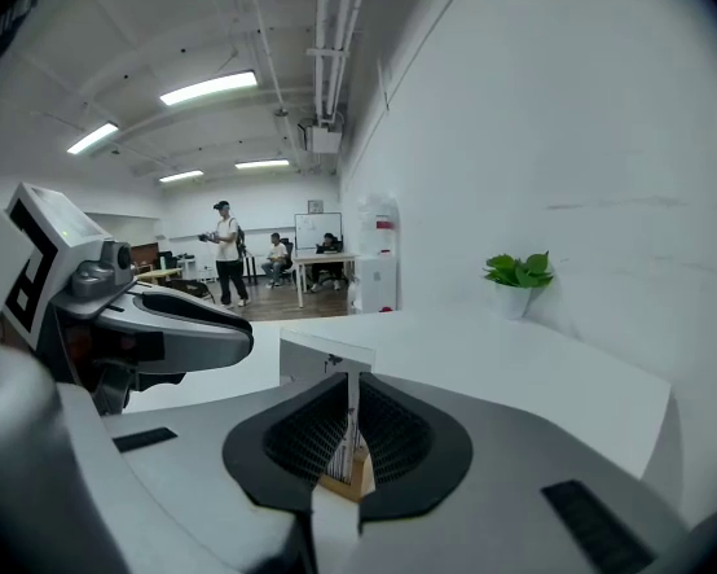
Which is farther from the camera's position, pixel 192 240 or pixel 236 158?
pixel 192 240

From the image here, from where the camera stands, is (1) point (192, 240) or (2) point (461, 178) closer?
(2) point (461, 178)

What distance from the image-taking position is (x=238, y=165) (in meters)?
3.086

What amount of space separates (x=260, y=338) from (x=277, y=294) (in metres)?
3.208

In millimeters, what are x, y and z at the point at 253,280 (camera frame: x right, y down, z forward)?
(-2508, -134, 4366)

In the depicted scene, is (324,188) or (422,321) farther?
(324,188)

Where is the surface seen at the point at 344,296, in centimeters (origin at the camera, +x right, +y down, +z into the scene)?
(-22.0, 14.9, 317.9)

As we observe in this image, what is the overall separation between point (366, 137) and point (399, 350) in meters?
2.184

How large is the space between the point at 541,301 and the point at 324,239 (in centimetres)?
416.4

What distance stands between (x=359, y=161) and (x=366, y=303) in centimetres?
184.1

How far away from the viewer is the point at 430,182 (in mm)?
853

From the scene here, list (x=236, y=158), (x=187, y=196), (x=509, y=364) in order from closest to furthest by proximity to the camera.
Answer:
(x=509, y=364) < (x=236, y=158) < (x=187, y=196)

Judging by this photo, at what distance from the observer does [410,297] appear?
122.4 cm

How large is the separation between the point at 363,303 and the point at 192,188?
213.15 inches

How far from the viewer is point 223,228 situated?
2.348m

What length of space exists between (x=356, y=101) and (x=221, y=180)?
376.3 cm

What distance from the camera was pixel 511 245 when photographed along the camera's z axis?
1.588 feet

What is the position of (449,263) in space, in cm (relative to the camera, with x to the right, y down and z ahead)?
(39.6, -9.9, 80.2)

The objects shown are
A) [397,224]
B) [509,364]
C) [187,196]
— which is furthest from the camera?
[187,196]

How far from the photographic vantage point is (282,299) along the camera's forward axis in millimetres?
3105

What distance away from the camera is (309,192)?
4.127 m

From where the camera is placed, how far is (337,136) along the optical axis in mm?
2459

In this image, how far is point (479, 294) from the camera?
0.640m
